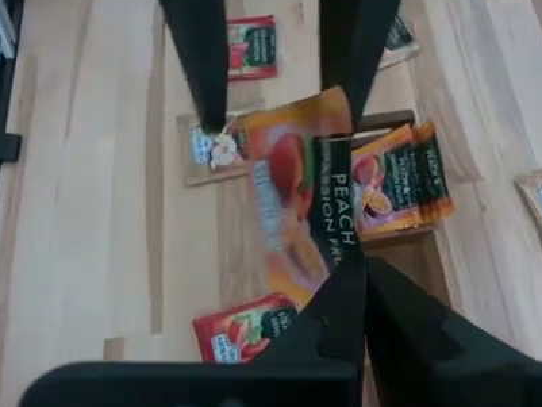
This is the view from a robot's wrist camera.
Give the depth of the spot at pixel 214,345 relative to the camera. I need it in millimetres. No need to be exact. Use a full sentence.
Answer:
The z-distance from the camera to the spot at pixel 214,345 is 326 millimeters.
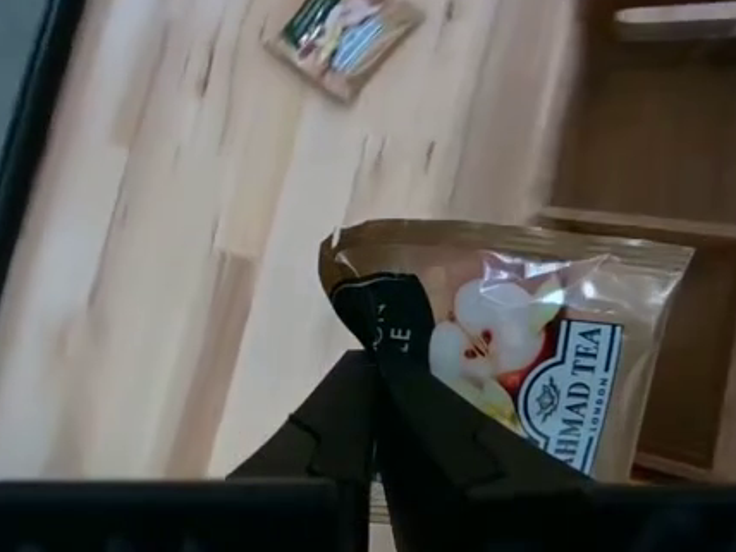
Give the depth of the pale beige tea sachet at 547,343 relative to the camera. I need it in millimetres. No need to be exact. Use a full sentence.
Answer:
The z-distance from the camera to the pale beige tea sachet at 547,343 is 114 millimeters.
